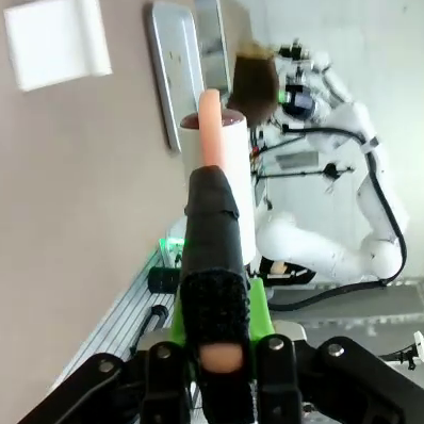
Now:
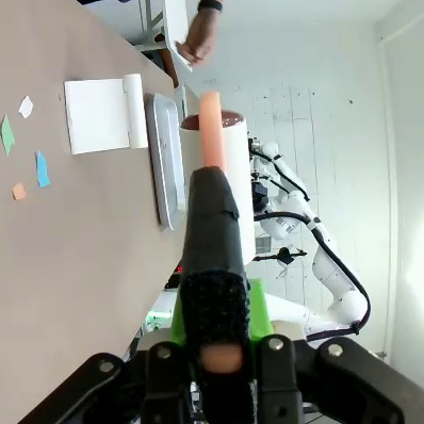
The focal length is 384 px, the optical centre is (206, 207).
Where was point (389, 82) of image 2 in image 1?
out of view
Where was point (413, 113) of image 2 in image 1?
out of view
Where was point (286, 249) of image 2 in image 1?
[332, 165]
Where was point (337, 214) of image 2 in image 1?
[389, 129]
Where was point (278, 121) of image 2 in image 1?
[328, 29]
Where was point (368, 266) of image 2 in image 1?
[419, 186]
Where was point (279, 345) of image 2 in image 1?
on the gripper
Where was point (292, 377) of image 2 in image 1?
on the gripper
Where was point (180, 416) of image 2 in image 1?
on the gripper
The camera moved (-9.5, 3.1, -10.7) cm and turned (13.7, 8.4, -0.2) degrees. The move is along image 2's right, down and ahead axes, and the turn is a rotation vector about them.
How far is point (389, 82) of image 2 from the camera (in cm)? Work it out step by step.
Same point in image 1: out of view, so can't triangulate
Depth ≈ 367.7 cm
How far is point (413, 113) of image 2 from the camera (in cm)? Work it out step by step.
Same point in image 1: out of view, so can't triangulate
Depth ≈ 321.9 cm
